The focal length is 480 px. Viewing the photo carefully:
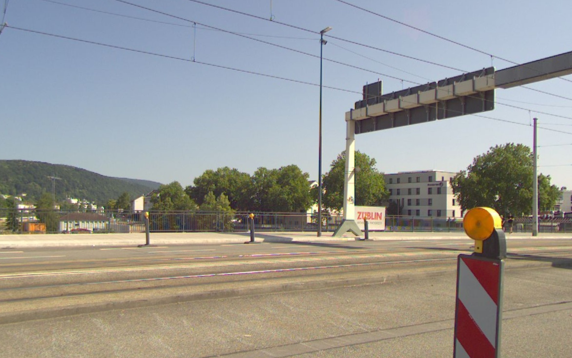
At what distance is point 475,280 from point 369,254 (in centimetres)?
983

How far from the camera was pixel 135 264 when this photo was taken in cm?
924

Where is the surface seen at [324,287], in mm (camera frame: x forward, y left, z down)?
(8257, -643, 1792)

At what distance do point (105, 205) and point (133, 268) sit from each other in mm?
18820

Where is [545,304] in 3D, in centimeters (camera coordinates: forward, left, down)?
(789, -396, 188)

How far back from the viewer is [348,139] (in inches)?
1240

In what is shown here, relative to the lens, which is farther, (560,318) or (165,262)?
(165,262)

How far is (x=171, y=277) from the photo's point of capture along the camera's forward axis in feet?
25.9

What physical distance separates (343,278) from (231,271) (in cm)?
210

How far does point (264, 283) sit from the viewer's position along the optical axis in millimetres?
7767

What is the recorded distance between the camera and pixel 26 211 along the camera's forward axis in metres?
23.6

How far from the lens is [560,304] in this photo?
7.93m

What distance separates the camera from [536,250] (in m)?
16.3

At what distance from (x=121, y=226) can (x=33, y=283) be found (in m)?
20.6

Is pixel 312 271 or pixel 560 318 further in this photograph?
pixel 312 271

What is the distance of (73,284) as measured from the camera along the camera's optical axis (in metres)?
6.93

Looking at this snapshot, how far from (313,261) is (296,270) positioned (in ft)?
6.61

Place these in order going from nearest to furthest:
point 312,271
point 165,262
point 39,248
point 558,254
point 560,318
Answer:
point 560,318 < point 312,271 < point 165,262 < point 558,254 < point 39,248

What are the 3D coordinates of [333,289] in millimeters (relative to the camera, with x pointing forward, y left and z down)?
(8038, -773, 1769)

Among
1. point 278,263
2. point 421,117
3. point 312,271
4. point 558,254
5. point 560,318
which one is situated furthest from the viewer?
point 421,117

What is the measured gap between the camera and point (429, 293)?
27.0 ft

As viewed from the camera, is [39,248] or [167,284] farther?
[39,248]

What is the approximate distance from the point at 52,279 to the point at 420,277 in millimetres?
6915
